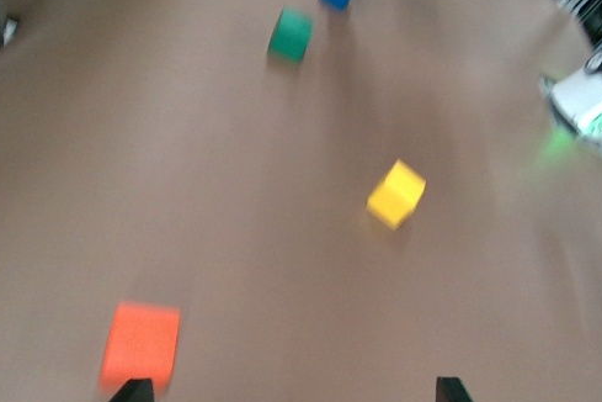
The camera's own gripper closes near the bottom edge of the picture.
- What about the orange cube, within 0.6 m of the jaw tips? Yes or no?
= yes
